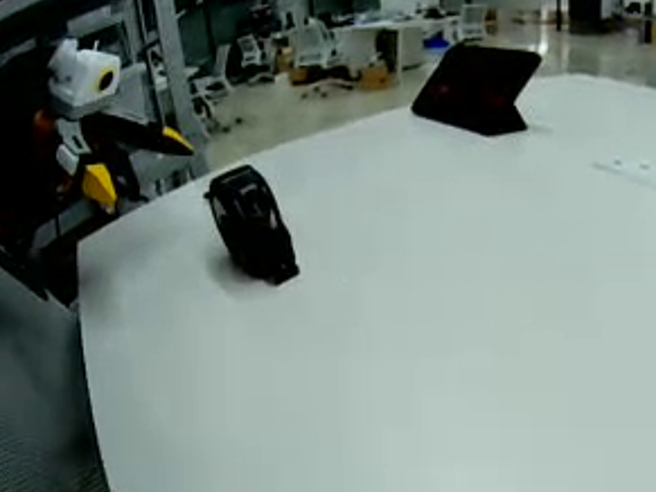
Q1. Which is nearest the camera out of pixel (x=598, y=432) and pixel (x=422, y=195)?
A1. pixel (x=598, y=432)

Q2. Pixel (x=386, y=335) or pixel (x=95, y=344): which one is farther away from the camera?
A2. pixel (x=95, y=344)

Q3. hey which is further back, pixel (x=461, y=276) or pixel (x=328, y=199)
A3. pixel (x=328, y=199)

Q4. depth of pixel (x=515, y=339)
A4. 28.1 centimetres

